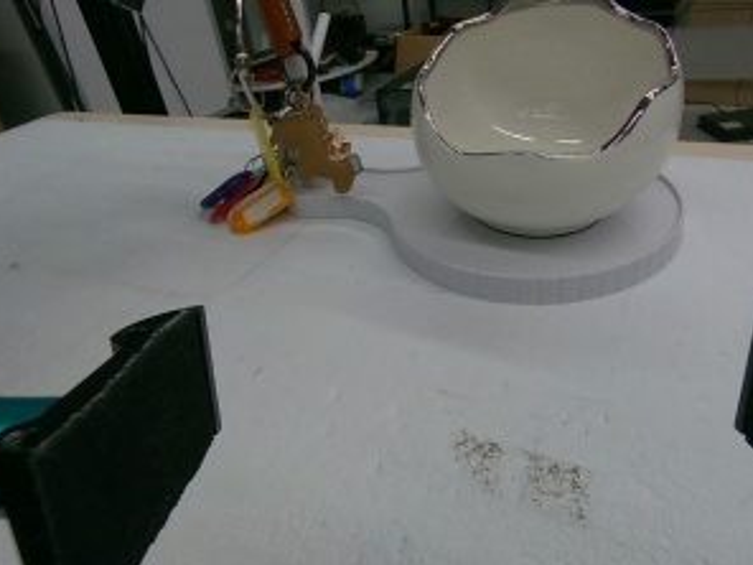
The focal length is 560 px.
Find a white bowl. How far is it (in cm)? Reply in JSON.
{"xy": [550, 87], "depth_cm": 31.8}
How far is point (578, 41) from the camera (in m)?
0.294
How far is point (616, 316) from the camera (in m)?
0.257
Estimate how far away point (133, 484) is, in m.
0.070
